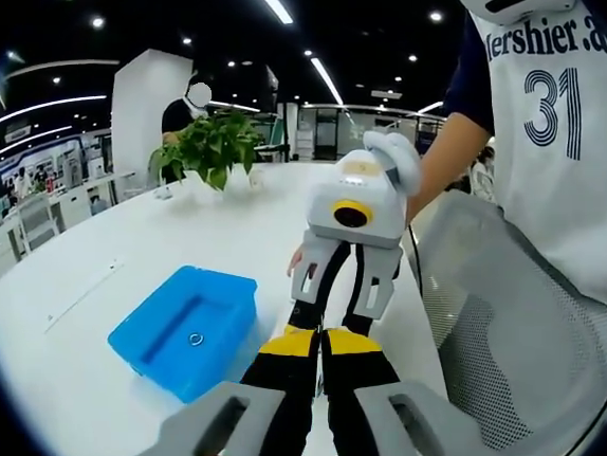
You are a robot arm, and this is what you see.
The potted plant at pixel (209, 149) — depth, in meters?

The potted plant at pixel (209, 149) sits about 0.618 m away.

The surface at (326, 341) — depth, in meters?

The surface at (326, 341) sits about 0.104 m away.

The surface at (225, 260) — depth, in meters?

The surface at (225, 260) sits about 0.403 m away.

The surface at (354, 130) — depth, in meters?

The surface at (354, 130) sits about 5.002 m away.

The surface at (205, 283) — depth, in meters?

The surface at (205, 283) sits about 0.284 m away.

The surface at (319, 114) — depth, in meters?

The surface at (319, 114) sits about 5.016 m away.

